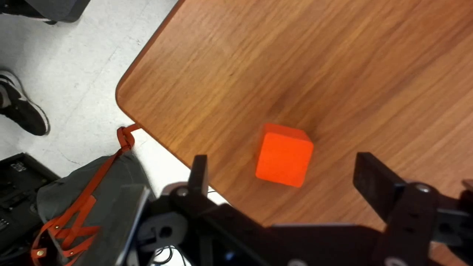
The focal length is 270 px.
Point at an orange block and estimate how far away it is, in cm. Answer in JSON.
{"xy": [286, 150], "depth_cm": 15.5}
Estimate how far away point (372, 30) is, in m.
0.17
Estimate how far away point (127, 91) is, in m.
0.19
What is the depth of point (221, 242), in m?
0.09
